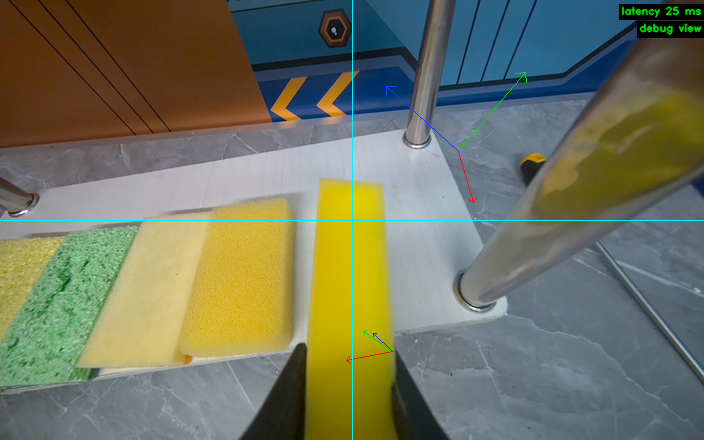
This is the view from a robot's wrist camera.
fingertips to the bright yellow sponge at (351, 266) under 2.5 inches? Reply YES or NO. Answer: YES
